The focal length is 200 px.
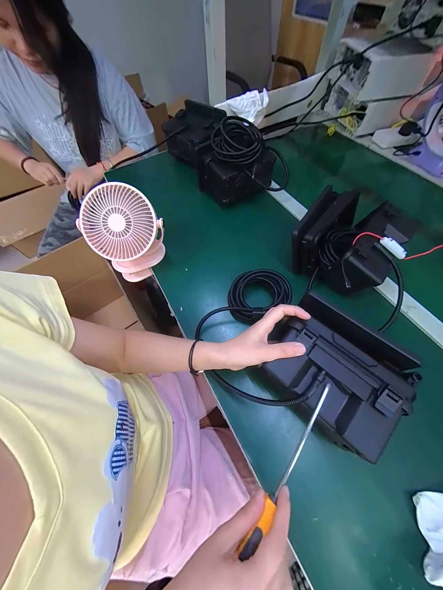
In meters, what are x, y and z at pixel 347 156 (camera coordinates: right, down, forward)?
(0.482, -0.531, 0.774)

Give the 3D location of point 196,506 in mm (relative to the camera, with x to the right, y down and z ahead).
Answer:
(-47, 391, 380)

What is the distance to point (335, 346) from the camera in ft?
0.94

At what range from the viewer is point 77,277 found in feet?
3.38

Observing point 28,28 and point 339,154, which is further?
point 339,154

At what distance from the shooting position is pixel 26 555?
13.6 centimetres

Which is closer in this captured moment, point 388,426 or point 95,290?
point 388,426

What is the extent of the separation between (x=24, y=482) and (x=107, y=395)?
0.307ft

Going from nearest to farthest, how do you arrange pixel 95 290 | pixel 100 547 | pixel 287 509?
pixel 100 547 → pixel 287 509 → pixel 95 290

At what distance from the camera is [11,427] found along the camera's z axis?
149mm

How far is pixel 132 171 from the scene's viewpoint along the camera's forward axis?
29.01 inches

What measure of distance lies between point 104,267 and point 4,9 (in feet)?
2.54

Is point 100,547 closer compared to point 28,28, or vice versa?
point 100,547

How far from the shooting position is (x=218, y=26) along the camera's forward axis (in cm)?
46.4

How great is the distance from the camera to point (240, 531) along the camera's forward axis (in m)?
0.21

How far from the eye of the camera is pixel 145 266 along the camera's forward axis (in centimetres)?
49.1

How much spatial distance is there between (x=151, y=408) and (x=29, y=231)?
1494 mm

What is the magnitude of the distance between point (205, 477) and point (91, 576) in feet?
0.95

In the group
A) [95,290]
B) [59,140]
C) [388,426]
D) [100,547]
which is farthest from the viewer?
[95,290]

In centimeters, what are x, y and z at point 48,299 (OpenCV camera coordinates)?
(-22.2, 0.5, 26.1)

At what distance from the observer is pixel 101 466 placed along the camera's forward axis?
20.2 centimetres

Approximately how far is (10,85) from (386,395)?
1263mm

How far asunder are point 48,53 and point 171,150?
400 millimetres
